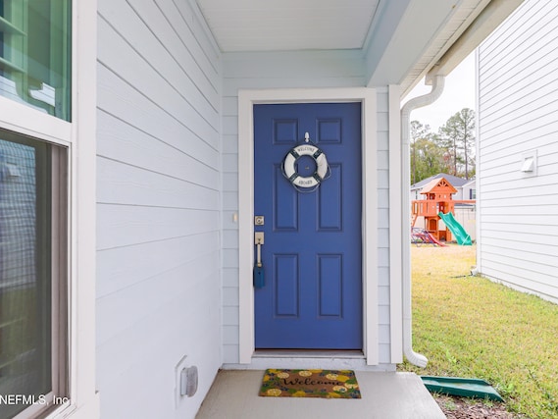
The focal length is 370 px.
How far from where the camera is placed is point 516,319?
3.93 metres

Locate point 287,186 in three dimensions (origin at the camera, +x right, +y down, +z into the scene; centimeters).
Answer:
(7, -17, 283)

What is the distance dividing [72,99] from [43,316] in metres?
0.53

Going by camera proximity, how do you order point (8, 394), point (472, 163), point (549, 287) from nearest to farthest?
point (8, 394) → point (549, 287) → point (472, 163)

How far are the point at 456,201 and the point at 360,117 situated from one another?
8.02m

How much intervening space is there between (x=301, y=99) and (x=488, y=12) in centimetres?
124

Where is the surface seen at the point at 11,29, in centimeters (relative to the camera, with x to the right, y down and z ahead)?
(-54, -36, 75)

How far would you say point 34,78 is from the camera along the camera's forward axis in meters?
0.81

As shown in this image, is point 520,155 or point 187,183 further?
point 520,155

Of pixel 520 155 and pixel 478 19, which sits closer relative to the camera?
pixel 478 19

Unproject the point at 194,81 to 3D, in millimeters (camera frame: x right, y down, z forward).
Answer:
(-472, -714, 2073)

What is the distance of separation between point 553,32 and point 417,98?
2907 mm

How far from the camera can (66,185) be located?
899 millimetres

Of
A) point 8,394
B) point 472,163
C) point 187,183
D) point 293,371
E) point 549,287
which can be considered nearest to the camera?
point 8,394

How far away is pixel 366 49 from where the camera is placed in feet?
8.64

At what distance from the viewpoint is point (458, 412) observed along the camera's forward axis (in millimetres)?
2260

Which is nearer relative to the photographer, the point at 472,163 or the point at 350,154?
the point at 350,154

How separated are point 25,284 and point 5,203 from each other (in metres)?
0.19

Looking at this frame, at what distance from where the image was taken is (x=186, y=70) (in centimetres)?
192

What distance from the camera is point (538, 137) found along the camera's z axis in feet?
14.8

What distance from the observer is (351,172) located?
2.81 meters

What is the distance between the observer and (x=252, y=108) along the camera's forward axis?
2.84 m

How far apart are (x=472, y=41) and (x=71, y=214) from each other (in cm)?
257
